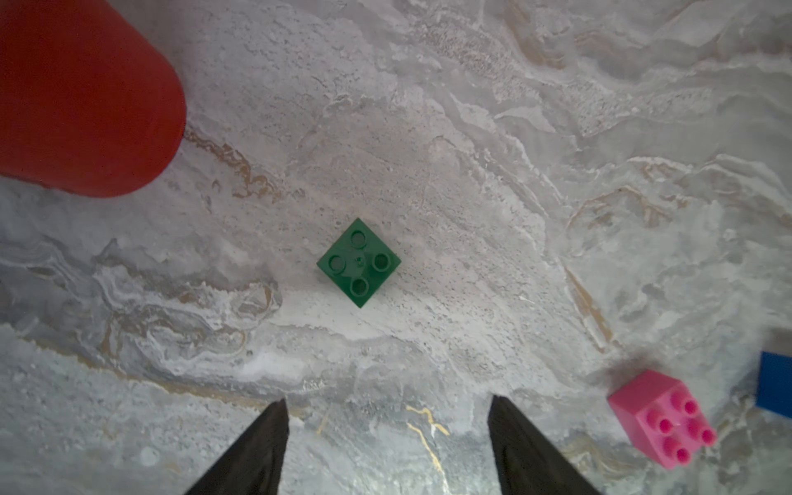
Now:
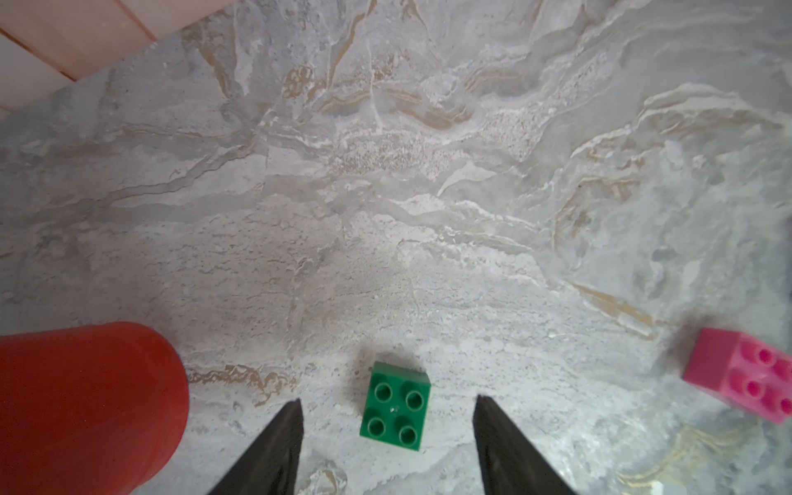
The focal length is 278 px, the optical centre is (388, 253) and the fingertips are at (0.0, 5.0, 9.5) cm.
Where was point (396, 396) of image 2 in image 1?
[365, 250]
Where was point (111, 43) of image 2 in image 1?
out of view
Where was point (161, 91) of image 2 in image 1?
out of view
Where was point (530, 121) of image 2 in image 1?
[611, 107]
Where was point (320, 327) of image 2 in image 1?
[327, 164]
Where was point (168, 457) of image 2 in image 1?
[131, 189]
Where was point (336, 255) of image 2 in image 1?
[376, 111]
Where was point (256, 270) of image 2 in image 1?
[297, 78]
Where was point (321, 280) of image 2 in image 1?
[350, 124]
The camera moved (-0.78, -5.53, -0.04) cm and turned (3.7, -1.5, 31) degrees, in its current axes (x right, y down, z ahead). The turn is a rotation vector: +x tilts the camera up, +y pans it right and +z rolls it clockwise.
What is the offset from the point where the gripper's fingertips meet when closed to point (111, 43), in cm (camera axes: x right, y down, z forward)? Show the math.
In image 1: out of view, so can't triangulate
Depth by eye ≈ 17.2 cm
Right of the camera ≈ -17.2 cm
Down from the camera ≈ -12.2 cm
From the fingertips = (right, down, depth) - fingertips = (-17.2, -12.2, 17.2) - (0.0, 5.0, 9.5) = (-17.2, -17.2, 7.7) cm
Between the fingers? no
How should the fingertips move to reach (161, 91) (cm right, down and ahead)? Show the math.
In image 1: out of view, so can't triangulate
Depth by eye ≈ 18.3 cm
Right of the camera ≈ -15.0 cm
Down from the camera ≈ -10.0 cm
From the fingertips = (right, down, depth) - fingertips = (-15.0, -10.0, 18.3) - (0.0, 5.0, 9.5) = (-15.0, -15.0, 8.8) cm
Between the fingers? no
